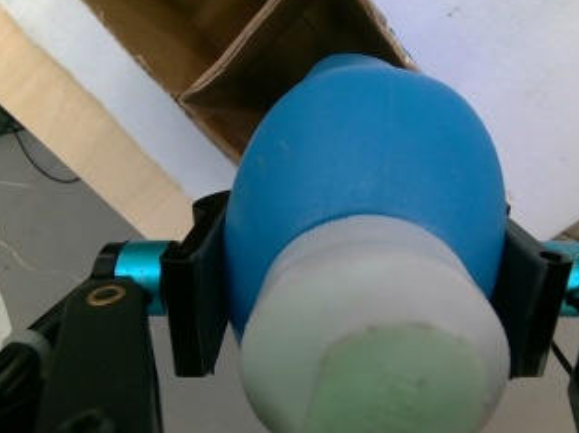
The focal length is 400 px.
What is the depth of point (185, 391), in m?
1.38
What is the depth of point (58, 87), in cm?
39.4
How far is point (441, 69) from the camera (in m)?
0.34
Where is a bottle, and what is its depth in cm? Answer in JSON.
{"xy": [326, 198], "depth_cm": 7.7}
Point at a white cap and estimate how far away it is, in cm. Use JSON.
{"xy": [374, 346], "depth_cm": 5.1}
